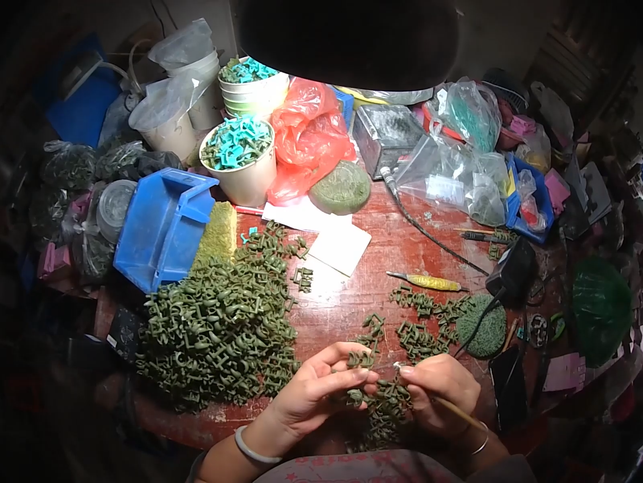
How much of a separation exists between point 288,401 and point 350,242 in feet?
0.83

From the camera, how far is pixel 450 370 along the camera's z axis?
0.630 feet

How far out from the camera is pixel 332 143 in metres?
0.43

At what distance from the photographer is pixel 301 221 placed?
0.40 m

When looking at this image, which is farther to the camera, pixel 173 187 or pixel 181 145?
pixel 181 145

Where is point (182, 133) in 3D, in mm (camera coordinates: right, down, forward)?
(-286, -225, 415)

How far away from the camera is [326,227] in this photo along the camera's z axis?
402mm

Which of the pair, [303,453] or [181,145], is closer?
[303,453]

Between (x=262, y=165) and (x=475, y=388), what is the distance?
15.21 inches

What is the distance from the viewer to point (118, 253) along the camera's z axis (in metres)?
0.28

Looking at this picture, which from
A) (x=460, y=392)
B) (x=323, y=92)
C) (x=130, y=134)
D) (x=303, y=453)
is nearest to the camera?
(x=460, y=392)

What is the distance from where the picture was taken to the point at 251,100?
325mm

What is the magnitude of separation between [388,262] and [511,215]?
287 mm

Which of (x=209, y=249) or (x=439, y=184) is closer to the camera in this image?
(x=209, y=249)

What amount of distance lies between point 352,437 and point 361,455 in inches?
2.52

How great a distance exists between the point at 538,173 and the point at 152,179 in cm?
79.9

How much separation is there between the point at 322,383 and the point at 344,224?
253 mm

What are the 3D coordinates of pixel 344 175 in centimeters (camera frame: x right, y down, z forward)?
(3.9, -11.1, 40.9)

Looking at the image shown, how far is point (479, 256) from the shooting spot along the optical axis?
0.39 metres

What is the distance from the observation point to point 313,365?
0.27 m

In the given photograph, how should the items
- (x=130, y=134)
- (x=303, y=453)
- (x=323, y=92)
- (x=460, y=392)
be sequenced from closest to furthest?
1. (x=460, y=392)
2. (x=303, y=453)
3. (x=323, y=92)
4. (x=130, y=134)

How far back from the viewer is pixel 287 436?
219 mm

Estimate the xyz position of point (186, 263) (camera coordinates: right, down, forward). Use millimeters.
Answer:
(-195, 30, 318)
